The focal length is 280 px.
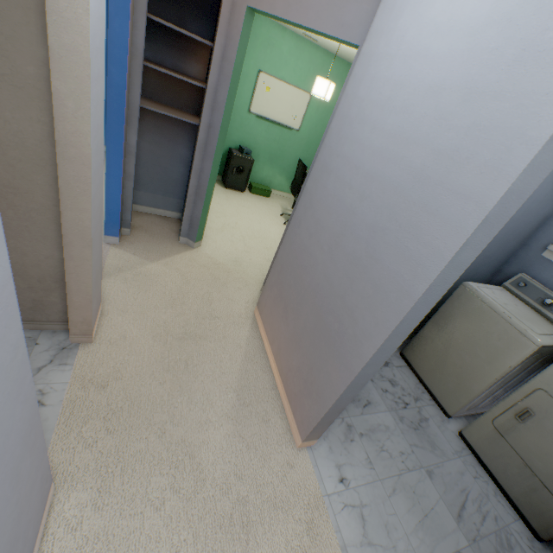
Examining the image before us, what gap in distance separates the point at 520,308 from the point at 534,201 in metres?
0.89

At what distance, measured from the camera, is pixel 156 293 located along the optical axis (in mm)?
2352

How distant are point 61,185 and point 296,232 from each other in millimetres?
1345

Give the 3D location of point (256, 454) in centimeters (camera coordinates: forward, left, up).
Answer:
(160, 12, -103)

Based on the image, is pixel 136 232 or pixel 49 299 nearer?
pixel 49 299

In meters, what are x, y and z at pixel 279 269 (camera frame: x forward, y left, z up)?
(2.19, -0.02, 0.06)

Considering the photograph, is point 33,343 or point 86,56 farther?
point 33,343

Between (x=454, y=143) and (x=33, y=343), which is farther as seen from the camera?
(x=33, y=343)

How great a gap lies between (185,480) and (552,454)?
2224mm

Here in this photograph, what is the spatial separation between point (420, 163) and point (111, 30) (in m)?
2.14

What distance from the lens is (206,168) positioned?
2.65 m

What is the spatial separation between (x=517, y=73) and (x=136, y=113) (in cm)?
247

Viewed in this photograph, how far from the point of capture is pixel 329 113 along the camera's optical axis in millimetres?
5137

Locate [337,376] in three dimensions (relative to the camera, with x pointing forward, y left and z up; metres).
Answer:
(1.44, -0.32, -0.52)

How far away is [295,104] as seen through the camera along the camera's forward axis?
486cm

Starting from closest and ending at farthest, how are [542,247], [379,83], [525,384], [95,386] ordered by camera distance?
[379,83], [95,386], [525,384], [542,247]

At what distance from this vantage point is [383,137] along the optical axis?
1.32 metres

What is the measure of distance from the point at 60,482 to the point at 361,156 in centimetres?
210

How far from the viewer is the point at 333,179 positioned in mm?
1660

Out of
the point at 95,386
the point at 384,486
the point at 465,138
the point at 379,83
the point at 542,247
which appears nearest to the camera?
the point at 465,138

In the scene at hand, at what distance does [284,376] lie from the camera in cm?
194

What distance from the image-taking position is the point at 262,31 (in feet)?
13.6

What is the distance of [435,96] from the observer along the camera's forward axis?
1.09m
